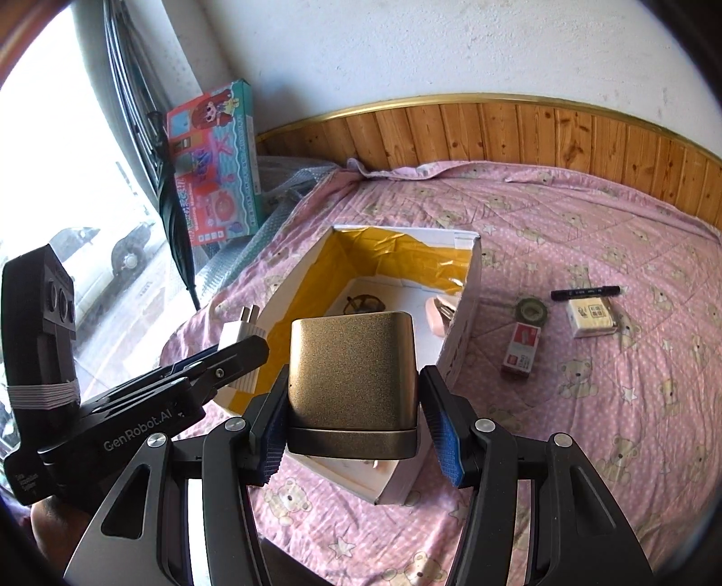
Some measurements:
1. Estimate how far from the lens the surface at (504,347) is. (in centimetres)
32.4 cm
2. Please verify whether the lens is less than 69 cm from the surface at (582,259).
Yes
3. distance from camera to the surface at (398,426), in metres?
0.081 m
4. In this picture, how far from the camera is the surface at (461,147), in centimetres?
57.7 cm
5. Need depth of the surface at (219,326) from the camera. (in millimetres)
502 mm
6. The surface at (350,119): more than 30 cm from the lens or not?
Yes
